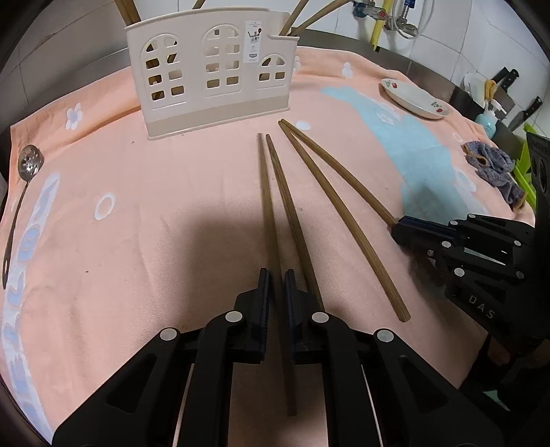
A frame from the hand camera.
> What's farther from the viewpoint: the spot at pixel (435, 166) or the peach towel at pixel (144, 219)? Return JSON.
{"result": "spot at pixel (435, 166)"}
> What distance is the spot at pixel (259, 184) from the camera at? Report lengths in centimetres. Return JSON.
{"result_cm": 17.1}
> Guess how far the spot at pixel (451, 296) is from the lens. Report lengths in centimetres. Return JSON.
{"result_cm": 8.8}
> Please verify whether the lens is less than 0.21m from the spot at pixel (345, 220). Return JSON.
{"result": true}
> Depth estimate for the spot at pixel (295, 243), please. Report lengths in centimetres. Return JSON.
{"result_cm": 14.1}
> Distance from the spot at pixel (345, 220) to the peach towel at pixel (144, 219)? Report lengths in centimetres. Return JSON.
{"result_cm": 15.5}
